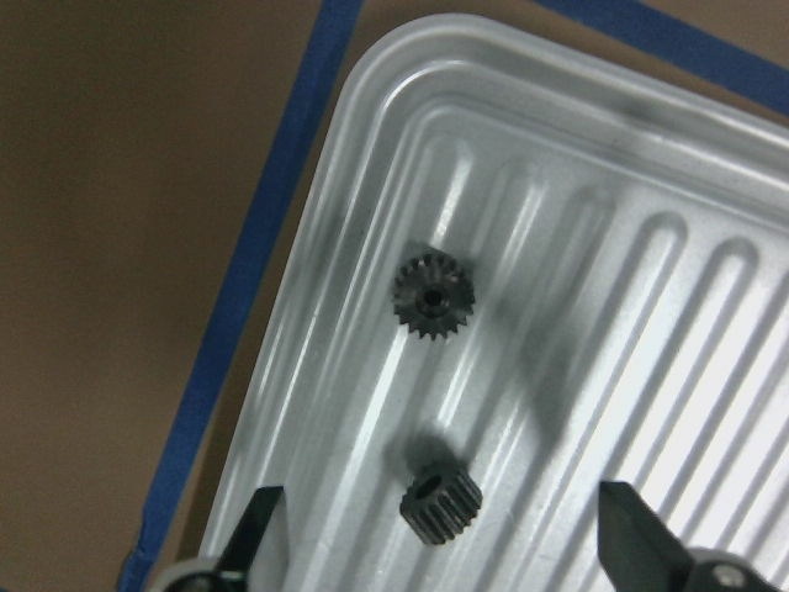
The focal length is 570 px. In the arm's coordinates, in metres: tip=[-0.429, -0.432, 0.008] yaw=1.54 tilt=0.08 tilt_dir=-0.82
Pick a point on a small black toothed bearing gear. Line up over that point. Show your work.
Small black toothed bearing gear: pixel (441, 500)
Where the gripper would land: (439, 502)
Error right in the picture ≈ 0.001 m
Error up in the picture ≈ 0.003 m
Picture right, in the arm's axes = (cos(yaw), sin(yaw)) = (cos(1.54), sin(1.54)) = (0.031, 1.000)
Picture up, in the arm's axes = (-sin(yaw), cos(yaw)) = (-1.000, 0.031)
Move = error right * picture right + error up * picture up = 0.001 * (0.031, 1.000) + 0.003 * (-1.000, 0.031) = (-0.003, 0.001) m
New position = tip + move = (-0.429, -0.432) + (-0.003, 0.001) = (-0.432, -0.431) m
Length of the move = sqrt((-0.003)^2 + 0.001^2) = 0.003 m
Lined up before moving (within 0.02 m)? 0.003 < 0.02, so yes
